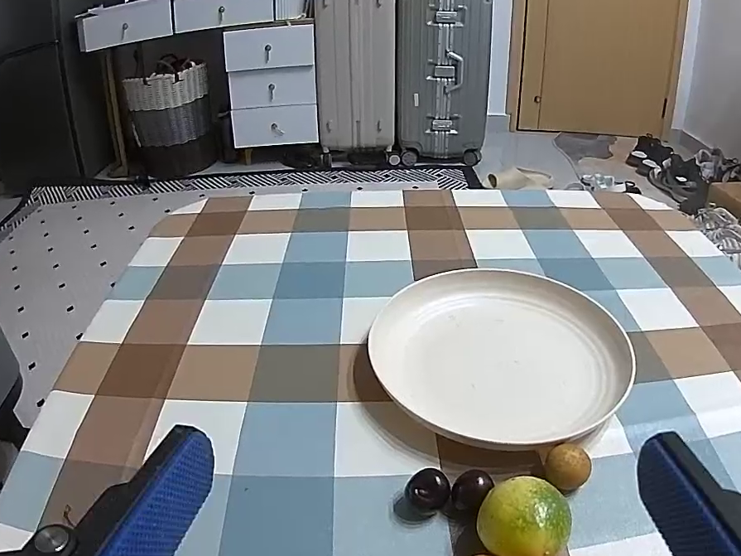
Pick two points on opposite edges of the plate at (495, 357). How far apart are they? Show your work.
Real size ≈ 19.6 cm
Edge pixels: (369, 347), (634, 371)
Size in pixels = sqrt((634 - 369)^2 + (371 - 347)^2) = 266 px
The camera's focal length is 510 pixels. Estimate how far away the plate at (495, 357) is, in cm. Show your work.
Depth = focal length * real size / size in pixels = 510 * 19.6 / 266 = 37.6 cm
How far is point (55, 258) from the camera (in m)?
1.337
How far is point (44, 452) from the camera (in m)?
0.276
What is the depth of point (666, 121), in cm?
244.0
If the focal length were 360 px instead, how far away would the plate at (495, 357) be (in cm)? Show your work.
Depth = focal length * real size / size in pixels = 360 * 19.6 / 266 = 26.5 cm
